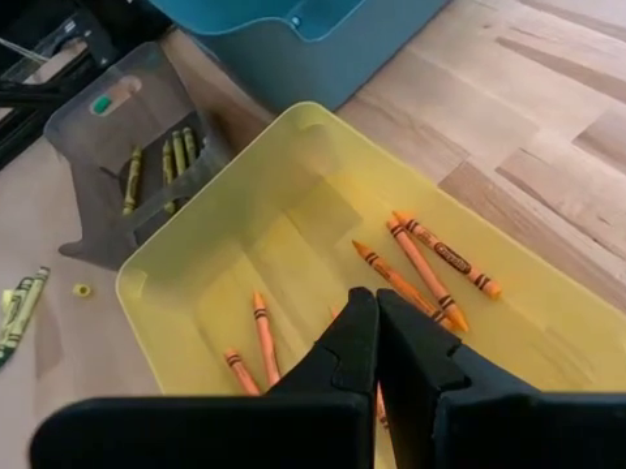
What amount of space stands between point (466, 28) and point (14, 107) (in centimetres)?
55.4

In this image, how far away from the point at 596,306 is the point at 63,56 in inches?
30.76

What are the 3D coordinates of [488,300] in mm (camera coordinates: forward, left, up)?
(245, -104, -39)

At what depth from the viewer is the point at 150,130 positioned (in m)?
0.460

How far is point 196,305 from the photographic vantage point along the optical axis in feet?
1.092

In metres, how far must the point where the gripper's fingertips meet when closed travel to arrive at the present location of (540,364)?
0.161

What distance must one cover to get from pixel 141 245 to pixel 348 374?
0.286m

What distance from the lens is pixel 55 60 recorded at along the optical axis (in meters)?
0.688

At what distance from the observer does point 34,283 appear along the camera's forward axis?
440 mm

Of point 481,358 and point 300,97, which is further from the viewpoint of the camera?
point 300,97

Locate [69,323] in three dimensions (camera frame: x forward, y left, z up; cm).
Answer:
(39.6, 21.9, -8.1)

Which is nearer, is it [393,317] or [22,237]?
[393,317]

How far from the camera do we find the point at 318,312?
292mm

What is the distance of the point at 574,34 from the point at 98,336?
454 mm

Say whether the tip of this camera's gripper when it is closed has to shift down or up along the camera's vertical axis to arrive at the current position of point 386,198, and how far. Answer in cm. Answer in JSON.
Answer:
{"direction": "up", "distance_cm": 4.5}

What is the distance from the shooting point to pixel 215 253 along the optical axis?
0.332 m

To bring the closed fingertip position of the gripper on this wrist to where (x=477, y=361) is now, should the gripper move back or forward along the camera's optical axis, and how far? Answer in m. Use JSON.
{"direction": "back", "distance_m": 0.042}

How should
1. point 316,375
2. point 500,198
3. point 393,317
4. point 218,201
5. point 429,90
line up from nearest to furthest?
point 316,375, point 393,317, point 500,198, point 218,201, point 429,90

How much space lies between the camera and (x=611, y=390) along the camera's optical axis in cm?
20.1

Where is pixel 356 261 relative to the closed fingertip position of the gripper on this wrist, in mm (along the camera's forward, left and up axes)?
(188, -13, 0)

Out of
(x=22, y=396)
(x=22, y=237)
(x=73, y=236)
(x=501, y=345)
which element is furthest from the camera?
(x=22, y=237)

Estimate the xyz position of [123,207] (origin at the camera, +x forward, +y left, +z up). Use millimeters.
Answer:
(432, 187, 27)

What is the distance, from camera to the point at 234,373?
0.290 meters

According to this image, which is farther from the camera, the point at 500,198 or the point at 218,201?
the point at 218,201

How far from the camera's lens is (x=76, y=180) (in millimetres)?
391

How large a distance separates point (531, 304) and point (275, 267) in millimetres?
177

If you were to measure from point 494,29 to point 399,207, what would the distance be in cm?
18.3
